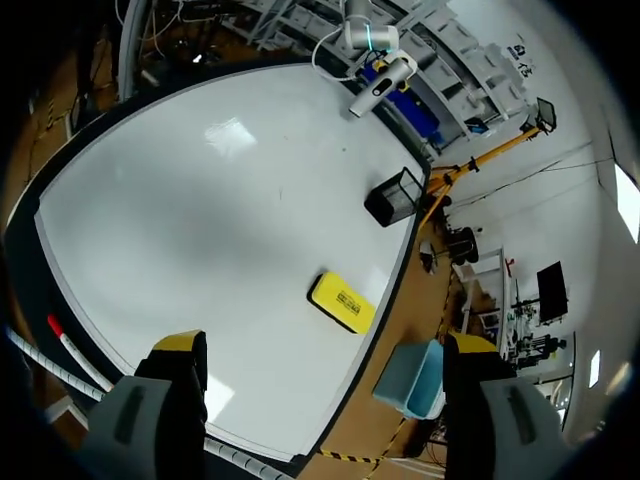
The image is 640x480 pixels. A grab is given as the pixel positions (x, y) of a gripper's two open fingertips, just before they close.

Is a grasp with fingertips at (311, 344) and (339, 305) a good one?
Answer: No

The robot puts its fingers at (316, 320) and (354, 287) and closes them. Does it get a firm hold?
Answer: Yes

